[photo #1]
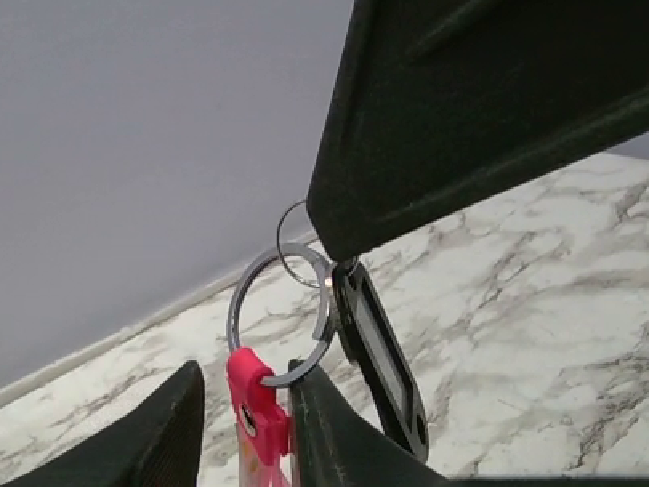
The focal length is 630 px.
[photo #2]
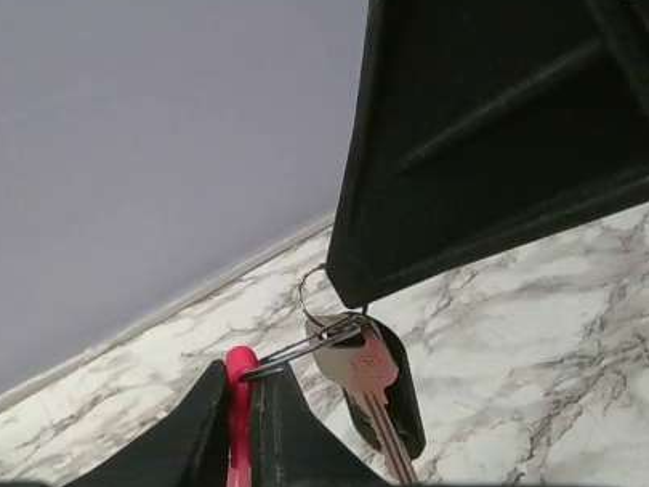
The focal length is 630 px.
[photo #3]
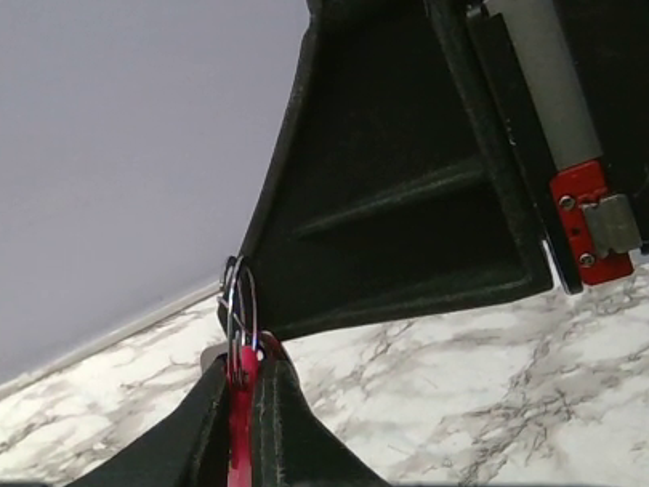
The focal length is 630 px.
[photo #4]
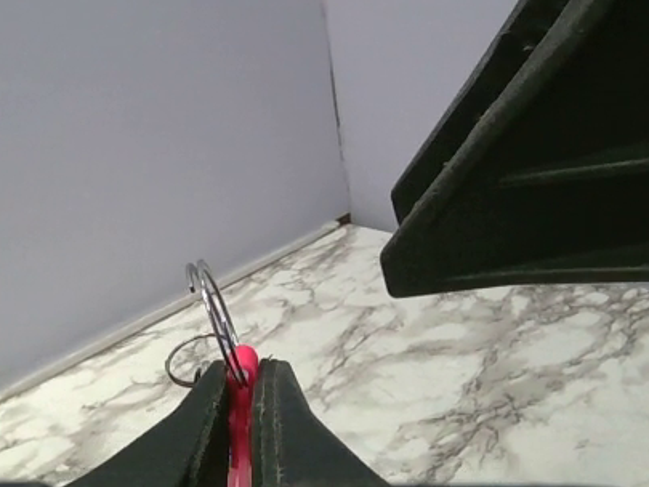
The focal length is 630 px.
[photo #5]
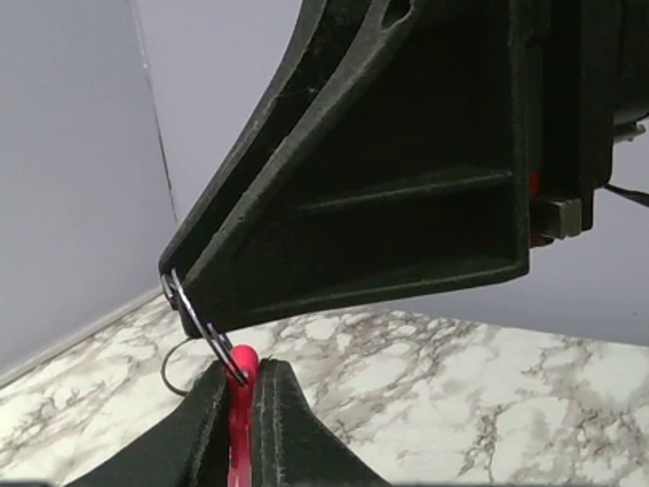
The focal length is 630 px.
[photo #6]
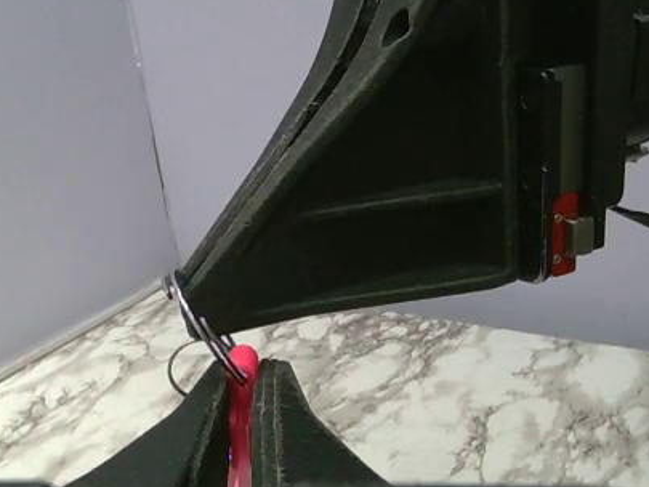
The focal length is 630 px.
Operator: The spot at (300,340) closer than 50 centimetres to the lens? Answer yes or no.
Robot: No.
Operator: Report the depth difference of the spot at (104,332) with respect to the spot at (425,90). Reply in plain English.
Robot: I'd say 62.2 centimetres.
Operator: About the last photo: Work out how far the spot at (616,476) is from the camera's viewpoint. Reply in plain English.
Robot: Its depth is about 47.0 centimetres.
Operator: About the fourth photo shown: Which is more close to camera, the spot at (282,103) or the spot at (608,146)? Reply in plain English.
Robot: The spot at (608,146).
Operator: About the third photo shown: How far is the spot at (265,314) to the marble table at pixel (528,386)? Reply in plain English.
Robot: Roughly 39.3 centimetres.
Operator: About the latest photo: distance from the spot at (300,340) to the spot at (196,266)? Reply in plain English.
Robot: 57.3 centimetres or so.
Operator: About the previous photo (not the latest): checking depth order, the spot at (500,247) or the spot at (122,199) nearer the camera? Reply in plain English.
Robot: The spot at (500,247) is the nearer one.
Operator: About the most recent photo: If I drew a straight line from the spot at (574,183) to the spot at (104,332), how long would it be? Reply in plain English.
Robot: It comes to 71.9 centimetres.
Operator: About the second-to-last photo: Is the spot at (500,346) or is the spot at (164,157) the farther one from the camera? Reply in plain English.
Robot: The spot at (164,157) is further.
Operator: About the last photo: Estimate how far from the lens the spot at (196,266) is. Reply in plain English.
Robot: About 14.7 centimetres.
